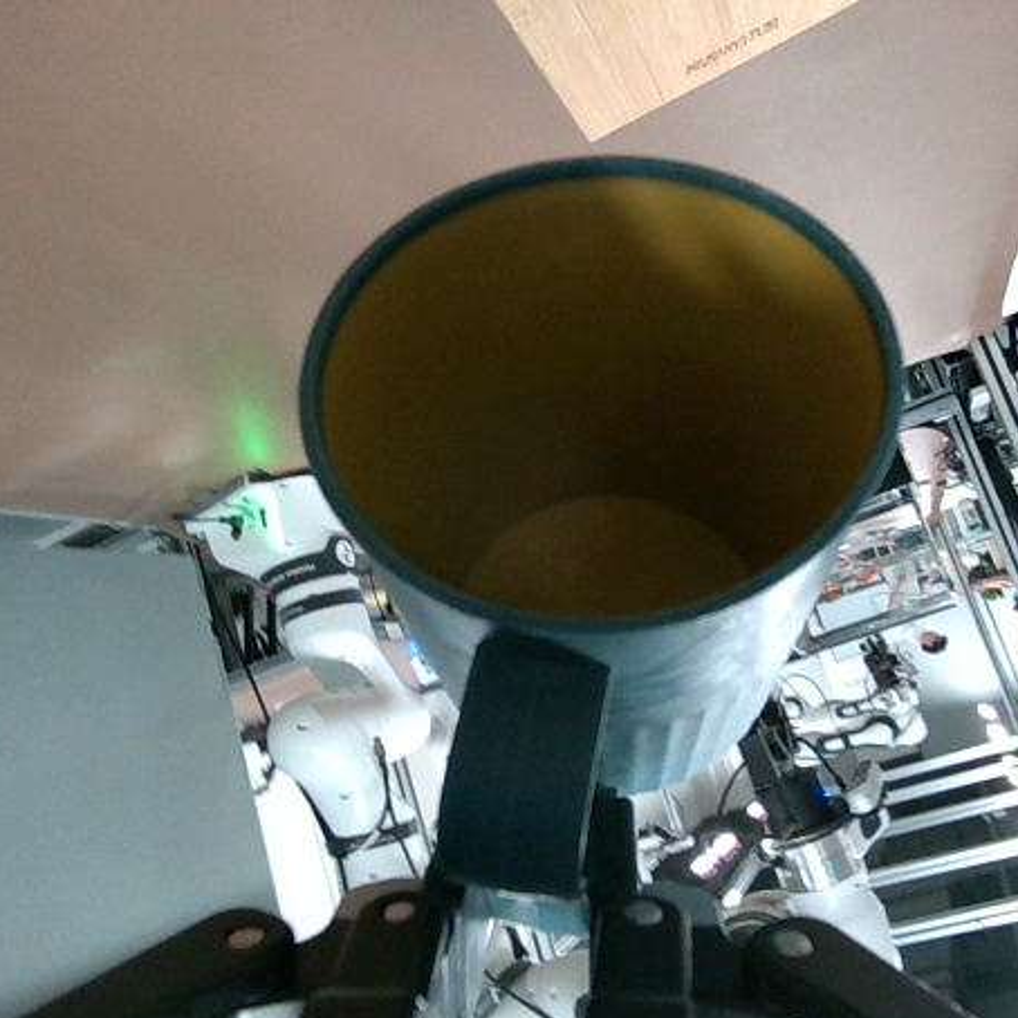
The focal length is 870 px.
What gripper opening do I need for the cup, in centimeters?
approximately 7.8cm

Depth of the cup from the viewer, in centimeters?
approximately 17.2cm

